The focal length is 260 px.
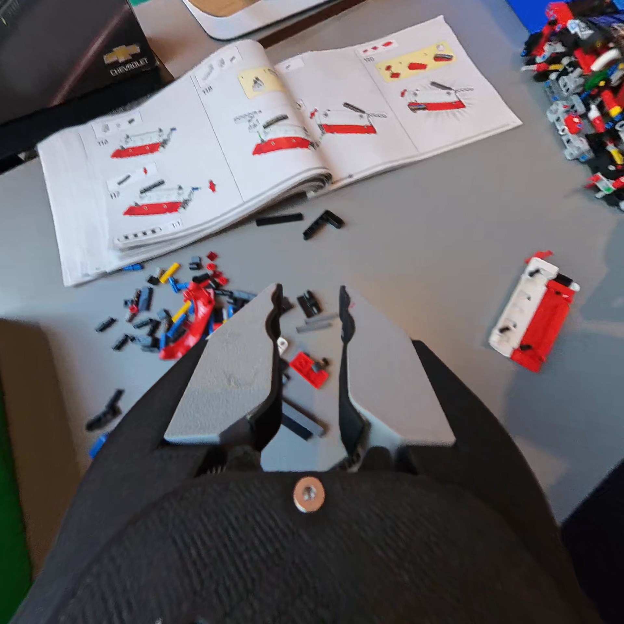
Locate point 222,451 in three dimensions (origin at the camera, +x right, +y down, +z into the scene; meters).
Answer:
(-0.022, 0.034, 0.063)

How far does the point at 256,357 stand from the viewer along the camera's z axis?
87mm

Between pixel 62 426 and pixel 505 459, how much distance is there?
12.08 inches

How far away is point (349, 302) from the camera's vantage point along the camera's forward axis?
0.379 feet

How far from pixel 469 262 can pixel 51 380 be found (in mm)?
403

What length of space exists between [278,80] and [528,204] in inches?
11.60

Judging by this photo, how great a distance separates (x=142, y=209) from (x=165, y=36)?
0.28 metres

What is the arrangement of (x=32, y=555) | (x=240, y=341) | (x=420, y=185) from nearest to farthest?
1. (x=240, y=341)
2. (x=32, y=555)
3. (x=420, y=185)

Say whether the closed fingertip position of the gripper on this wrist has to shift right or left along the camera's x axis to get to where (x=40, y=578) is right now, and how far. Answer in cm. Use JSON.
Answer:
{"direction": "left", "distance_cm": 4.5}

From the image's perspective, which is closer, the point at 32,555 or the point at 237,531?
the point at 237,531

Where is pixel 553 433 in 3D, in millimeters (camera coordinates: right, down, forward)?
(203, 102, 220)

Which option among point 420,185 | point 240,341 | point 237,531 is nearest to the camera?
point 237,531

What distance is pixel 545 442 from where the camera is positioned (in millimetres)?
218

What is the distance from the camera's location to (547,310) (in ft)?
0.80

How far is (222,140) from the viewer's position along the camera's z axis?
264 mm

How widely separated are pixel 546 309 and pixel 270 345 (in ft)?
0.91

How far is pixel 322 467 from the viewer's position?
0.699 ft

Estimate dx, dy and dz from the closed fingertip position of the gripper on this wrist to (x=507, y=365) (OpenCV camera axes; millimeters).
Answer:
(176, 63, 83)

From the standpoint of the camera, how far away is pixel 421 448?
0.06 m

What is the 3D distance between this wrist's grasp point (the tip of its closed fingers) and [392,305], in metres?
0.13

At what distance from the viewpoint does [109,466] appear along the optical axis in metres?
0.06

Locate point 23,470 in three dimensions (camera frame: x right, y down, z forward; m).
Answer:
(-0.232, 0.128, 0.211)

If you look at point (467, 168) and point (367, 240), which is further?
point (467, 168)

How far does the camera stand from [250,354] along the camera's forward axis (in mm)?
87

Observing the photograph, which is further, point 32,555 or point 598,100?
point 598,100

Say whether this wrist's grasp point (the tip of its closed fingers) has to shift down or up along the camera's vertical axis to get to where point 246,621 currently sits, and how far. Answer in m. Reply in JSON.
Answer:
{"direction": "down", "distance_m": 0.059}

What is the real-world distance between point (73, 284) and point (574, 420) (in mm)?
472
